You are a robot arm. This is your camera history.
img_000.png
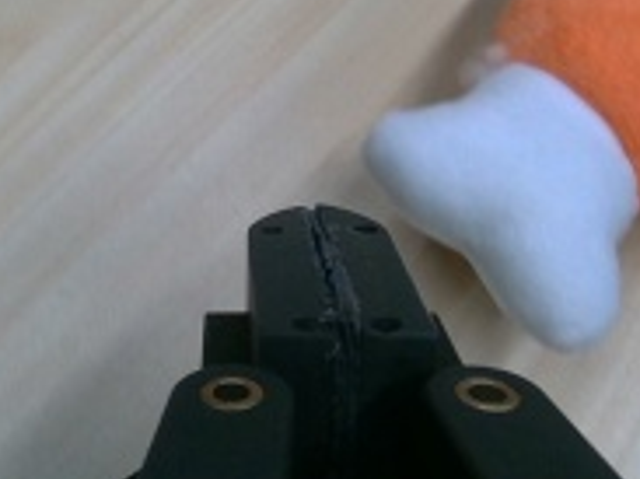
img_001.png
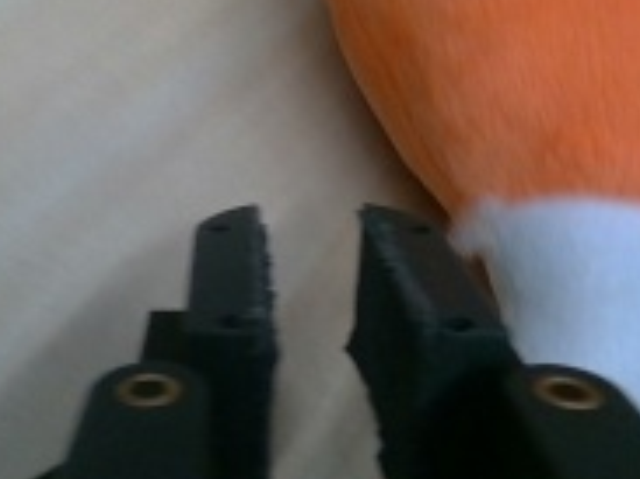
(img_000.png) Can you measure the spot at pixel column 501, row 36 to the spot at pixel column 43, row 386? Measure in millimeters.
113 mm
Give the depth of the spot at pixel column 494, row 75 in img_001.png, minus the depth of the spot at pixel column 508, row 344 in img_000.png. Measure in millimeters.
-37 mm
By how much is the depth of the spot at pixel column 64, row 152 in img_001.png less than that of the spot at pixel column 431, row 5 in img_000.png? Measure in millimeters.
65 mm
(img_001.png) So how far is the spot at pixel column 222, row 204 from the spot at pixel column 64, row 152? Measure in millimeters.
30 mm
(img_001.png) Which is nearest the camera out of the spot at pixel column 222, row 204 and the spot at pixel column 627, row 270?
the spot at pixel column 627, row 270
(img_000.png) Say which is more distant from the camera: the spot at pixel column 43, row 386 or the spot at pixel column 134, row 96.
the spot at pixel column 134, row 96
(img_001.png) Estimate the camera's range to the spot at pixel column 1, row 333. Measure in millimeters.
119 mm
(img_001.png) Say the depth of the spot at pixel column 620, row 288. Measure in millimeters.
94 mm
